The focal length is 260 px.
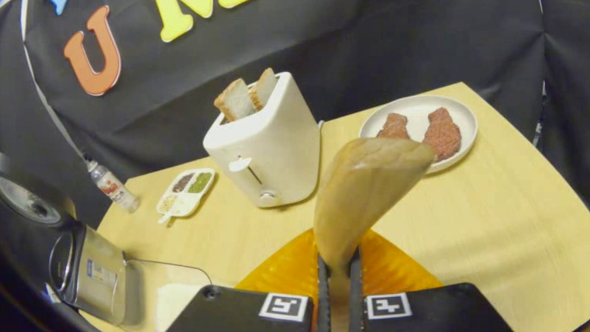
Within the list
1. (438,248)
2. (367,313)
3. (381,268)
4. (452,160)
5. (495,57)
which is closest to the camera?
(367,313)

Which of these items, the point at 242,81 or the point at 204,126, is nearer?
the point at 242,81

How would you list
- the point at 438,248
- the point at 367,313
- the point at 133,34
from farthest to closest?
the point at 133,34, the point at 438,248, the point at 367,313

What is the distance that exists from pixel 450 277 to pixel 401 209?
0.125 meters

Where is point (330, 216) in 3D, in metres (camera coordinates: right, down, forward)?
(0.013, 0.022, 0.093)

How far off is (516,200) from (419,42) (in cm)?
52.0

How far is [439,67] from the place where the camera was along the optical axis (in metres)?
0.551

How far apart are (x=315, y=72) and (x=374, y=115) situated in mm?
253

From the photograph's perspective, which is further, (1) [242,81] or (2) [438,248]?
(1) [242,81]

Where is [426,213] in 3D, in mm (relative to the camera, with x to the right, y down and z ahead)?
(162, 74, 280)

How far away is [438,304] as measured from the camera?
0.061 meters

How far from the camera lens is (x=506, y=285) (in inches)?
6.20

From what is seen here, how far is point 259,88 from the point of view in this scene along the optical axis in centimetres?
37.5

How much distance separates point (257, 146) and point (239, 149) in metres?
0.026

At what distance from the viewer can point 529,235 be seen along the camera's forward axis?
177 mm

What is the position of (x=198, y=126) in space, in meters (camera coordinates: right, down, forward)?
(-0.309, -0.128, 0.740)

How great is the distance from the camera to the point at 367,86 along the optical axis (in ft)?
2.024

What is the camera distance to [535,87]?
0.498 meters

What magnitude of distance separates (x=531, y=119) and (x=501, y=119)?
1.859 ft

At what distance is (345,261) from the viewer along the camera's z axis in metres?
0.109

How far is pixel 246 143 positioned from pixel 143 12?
648 millimetres

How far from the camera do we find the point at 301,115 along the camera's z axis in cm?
41.6

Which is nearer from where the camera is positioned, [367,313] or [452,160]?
[367,313]
